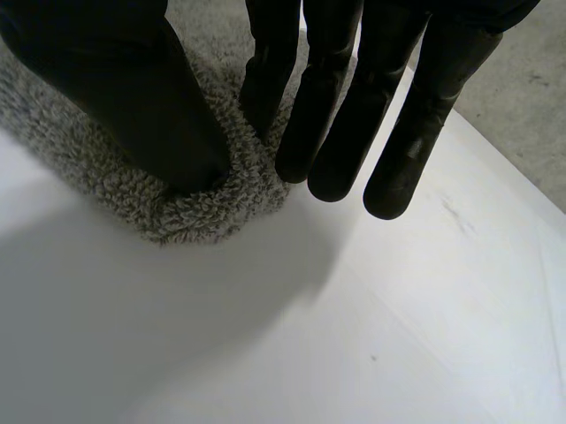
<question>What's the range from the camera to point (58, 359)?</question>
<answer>~9.1 cm</answer>
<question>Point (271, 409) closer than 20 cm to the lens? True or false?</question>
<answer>true</answer>
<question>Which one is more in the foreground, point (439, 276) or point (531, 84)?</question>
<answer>point (439, 276)</answer>
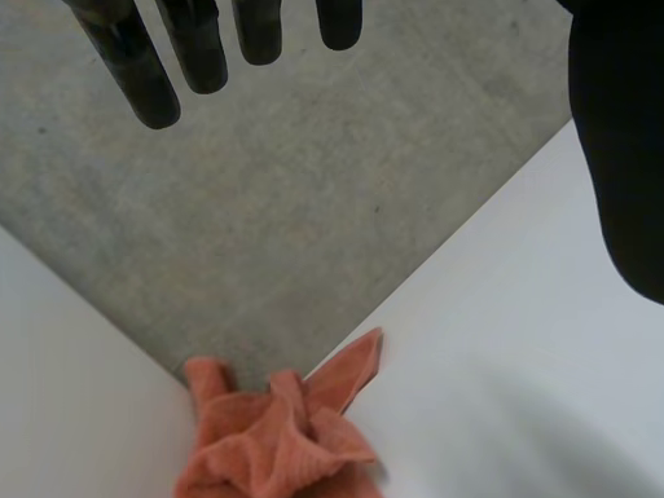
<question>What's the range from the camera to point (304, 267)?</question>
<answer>~70.0 cm</answer>
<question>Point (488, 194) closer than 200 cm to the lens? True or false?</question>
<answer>true</answer>
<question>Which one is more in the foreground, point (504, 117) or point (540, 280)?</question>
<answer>point (540, 280)</answer>
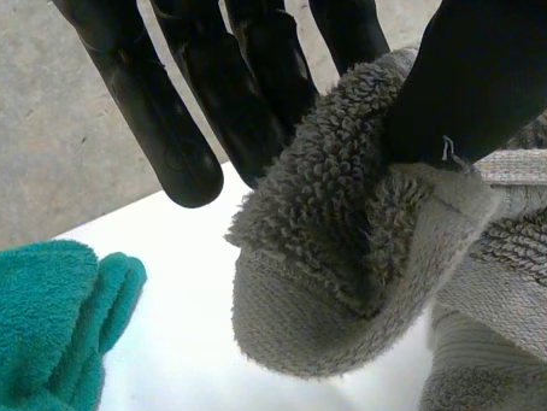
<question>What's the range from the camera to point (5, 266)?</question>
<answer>~27.5 cm</answer>
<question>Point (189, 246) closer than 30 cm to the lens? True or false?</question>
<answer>false</answer>
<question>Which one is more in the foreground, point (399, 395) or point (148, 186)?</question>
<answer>point (399, 395)</answer>
